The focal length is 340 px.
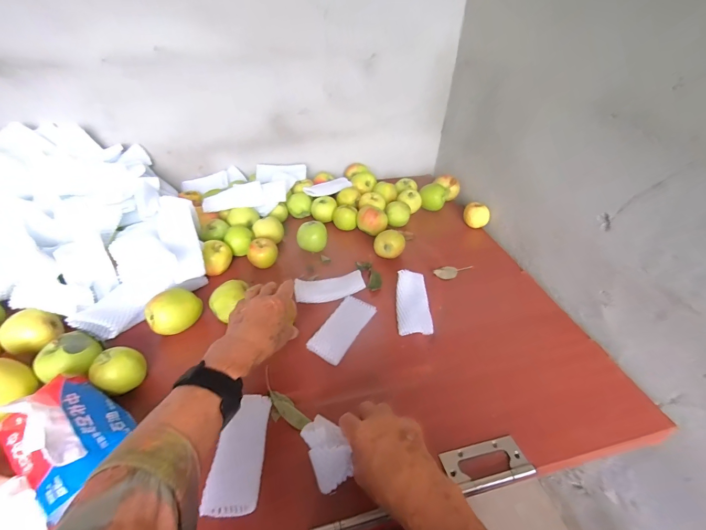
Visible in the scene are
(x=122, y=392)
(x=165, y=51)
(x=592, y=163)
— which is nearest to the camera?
(x=122, y=392)

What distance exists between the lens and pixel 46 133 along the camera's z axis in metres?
0.69

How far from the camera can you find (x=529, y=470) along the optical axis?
376 millimetres

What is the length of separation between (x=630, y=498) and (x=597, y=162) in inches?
20.38

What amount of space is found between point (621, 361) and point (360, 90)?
76.2 cm

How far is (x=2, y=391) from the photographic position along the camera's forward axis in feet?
1.29

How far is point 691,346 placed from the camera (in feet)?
1.35

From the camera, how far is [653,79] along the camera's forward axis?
417 mm

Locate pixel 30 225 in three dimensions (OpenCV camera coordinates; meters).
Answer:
(-0.542, -0.066, 0.563)

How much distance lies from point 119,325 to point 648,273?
2.406ft

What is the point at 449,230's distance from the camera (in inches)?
30.70

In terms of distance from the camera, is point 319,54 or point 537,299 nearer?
point 537,299

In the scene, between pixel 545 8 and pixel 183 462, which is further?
pixel 545 8

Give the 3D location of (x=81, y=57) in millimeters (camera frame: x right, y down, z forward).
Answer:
(-525, -401, 648)

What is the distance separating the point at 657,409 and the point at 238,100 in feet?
3.06

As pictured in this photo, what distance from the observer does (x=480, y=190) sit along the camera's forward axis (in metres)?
0.80

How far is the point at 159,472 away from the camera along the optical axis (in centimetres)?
23.2

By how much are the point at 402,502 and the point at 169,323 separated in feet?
1.27

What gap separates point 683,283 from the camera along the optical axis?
1.346 ft

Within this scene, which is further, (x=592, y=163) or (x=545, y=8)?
(x=545, y=8)

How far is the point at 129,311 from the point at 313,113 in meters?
0.60

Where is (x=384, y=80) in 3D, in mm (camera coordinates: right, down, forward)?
(77, -455, 828)

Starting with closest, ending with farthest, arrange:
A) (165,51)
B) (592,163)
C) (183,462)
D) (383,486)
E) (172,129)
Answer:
(183,462) < (383,486) < (592,163) < (165,51) < (172,129)
